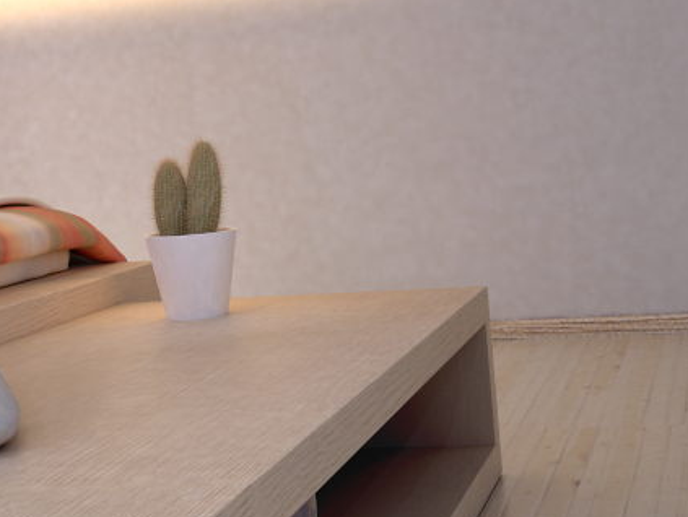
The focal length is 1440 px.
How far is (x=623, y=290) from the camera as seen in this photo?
3.70m

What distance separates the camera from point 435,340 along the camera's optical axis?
6.29 ft

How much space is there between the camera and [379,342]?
1.85 metres

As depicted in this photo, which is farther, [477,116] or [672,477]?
[477,116]

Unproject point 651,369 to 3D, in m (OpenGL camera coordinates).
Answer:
(0.67, -0.24, -3.20)

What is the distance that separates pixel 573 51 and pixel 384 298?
1564 mm

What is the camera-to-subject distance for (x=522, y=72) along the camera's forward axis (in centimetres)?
370

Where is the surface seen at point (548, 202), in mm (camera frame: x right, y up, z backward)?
(523, 145, -3717)

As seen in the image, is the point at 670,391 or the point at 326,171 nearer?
the point at 670,391

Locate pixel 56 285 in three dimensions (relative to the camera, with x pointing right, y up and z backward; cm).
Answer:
(-48, -4, -238)

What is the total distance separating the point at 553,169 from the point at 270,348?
6.47ft

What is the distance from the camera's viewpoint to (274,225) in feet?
12.8

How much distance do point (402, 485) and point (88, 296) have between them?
63cm

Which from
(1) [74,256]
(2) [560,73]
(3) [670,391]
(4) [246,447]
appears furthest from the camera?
(2) [560,73]

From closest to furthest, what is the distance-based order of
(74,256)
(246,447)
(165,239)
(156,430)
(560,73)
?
(246,447) → (156,430) → (165,239) → (74,256) → (560,73)

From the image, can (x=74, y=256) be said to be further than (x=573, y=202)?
No

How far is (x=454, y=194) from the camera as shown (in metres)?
3.77

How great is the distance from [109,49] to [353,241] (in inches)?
34.3

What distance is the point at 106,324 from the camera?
224 centimetres

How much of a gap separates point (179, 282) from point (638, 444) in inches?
34.0

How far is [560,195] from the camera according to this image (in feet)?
12.2

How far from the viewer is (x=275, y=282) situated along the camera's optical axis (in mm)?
3919

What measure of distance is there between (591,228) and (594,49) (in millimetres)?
453
